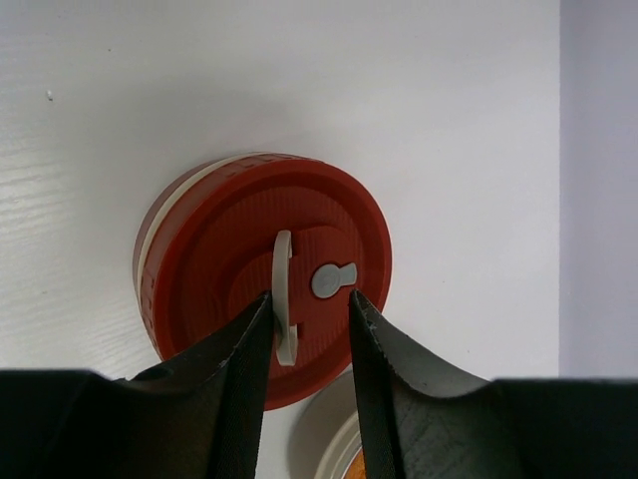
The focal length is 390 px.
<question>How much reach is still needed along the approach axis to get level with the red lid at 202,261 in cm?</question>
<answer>1.0</answer>
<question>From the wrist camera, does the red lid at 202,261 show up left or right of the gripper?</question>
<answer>left</answer>
